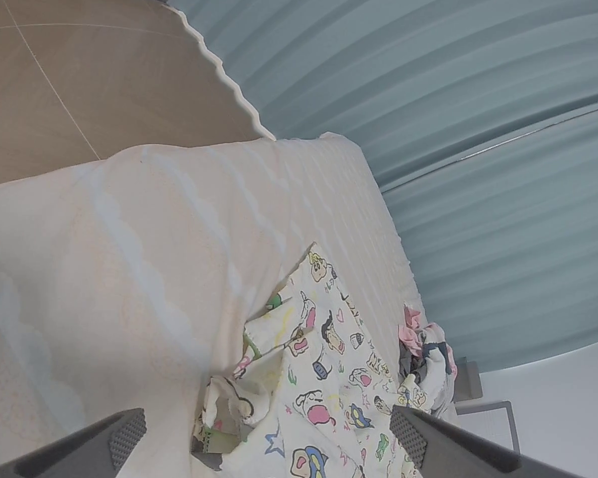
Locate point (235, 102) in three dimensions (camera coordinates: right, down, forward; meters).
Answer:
(-0.329, -0.764, 1.356)

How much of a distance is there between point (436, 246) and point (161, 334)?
1592 mm

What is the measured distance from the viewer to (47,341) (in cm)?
7.7

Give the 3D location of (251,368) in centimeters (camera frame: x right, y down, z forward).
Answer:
(-3.2, 8.9, 16.2)

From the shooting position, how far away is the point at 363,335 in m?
0.396

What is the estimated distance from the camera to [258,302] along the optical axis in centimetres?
21.3

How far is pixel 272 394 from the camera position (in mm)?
125

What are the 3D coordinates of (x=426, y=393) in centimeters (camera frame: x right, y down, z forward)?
(32.7, 36.5, 54.2)

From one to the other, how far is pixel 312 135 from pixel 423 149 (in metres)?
0.583

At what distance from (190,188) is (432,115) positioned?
1.363 m

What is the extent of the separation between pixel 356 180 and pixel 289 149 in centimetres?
45.4

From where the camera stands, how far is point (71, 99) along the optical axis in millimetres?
523

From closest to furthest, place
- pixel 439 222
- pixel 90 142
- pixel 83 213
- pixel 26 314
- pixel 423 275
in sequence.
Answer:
pixel 26 314
pixel 83 213
pixel 90 142
pixel 439 222
pixel 423 275

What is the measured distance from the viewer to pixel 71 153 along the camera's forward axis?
1.585 feet

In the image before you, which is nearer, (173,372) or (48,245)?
(48,245)

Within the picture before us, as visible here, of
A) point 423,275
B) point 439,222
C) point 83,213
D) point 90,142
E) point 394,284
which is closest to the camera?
point 83,213

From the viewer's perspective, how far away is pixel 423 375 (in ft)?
1.831

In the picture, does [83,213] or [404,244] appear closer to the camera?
[83,213]

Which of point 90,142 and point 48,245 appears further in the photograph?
point 90,142

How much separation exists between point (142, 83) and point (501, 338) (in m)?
2.523

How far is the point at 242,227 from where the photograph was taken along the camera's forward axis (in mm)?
241

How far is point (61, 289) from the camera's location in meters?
0.092

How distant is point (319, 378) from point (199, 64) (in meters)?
1.537
